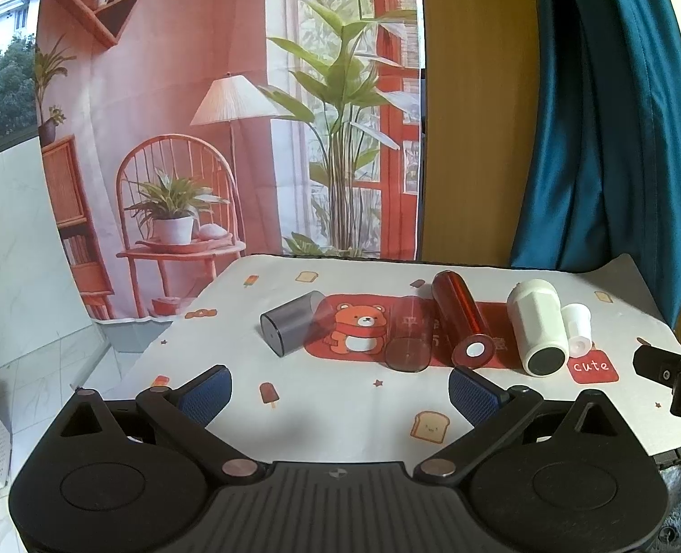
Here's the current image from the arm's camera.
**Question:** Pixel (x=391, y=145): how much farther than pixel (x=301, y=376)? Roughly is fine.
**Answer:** Close to 395 millimeters.

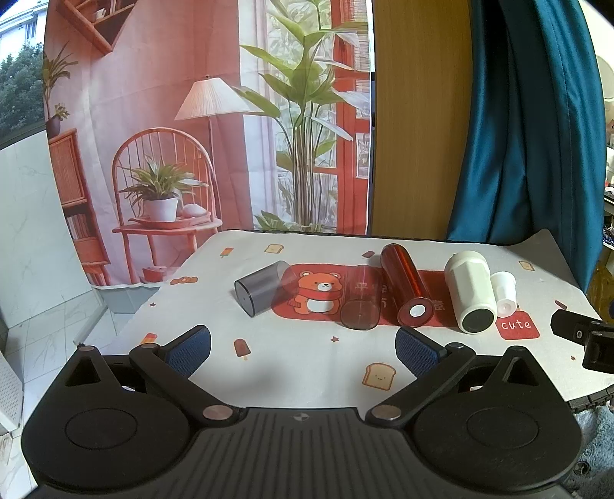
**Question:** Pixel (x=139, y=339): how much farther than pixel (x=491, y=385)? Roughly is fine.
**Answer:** Close to 355 millimeters.

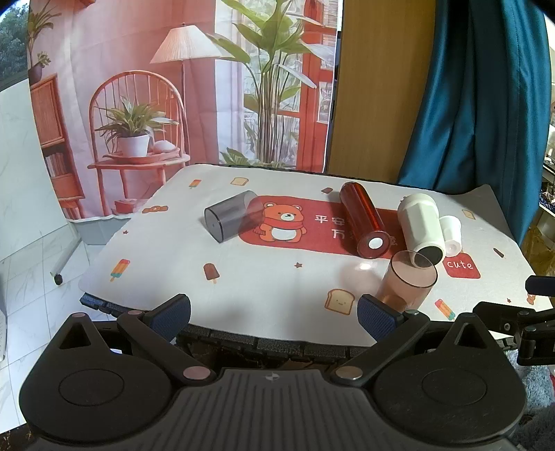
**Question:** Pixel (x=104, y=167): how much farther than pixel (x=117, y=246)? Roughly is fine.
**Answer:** Close to 437 millimeters.

